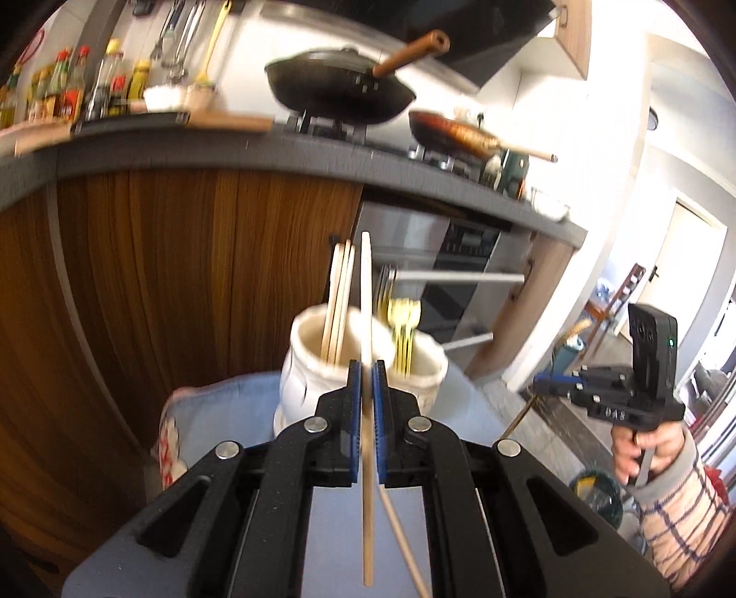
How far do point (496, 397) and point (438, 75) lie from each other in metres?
1.447

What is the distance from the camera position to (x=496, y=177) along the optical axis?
0.994 meters

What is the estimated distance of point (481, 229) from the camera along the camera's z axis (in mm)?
596

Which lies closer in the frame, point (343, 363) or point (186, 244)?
point (343, 363)

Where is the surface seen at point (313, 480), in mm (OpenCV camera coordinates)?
(-14, 50, 67)

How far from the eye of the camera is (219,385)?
0.305 m

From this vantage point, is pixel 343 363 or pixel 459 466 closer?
pixel 459 466

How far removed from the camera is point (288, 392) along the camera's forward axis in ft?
0.722

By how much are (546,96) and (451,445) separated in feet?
5.192

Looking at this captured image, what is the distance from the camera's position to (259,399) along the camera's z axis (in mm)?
310

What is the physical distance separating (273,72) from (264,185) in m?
0.345

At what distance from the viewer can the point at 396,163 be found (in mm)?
378

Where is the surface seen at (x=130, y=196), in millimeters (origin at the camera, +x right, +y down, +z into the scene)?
(-296, -133, 249)

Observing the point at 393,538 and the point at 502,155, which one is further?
the point at 502,155

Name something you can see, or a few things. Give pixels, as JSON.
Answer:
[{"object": "chopstick", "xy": [366, 295]}]

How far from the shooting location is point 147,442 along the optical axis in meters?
0.472

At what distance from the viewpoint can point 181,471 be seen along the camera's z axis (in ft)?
0.652

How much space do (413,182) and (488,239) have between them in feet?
1.024
